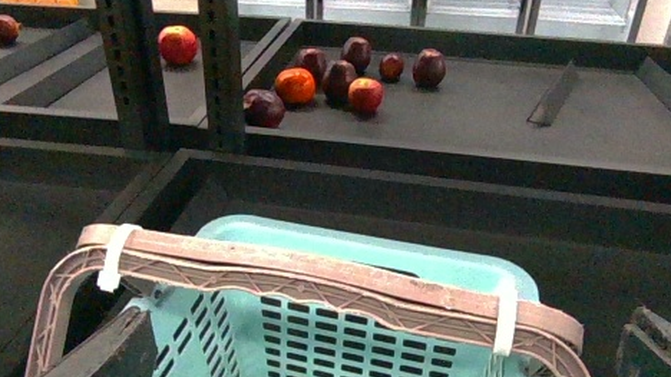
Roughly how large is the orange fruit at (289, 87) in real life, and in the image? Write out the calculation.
Physical size ~ 9.2 cm
Opposite edges: (274, 87), (316, 87)
Size in pixels = 316 - 274 = 42 px
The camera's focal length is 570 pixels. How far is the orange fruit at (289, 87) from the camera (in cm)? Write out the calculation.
Distance from the camera = focal length * physical size / size in pixels = 570 * 9.2 / 42 = 124.9 cm
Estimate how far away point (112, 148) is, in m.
0.95
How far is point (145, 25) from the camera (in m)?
0.86
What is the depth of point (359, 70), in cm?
142.3
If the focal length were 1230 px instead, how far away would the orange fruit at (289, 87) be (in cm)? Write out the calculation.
Distance from the camera = focal length * physical size / size in pixels = 1230 * 9.2 / 42 = 269.4 cm
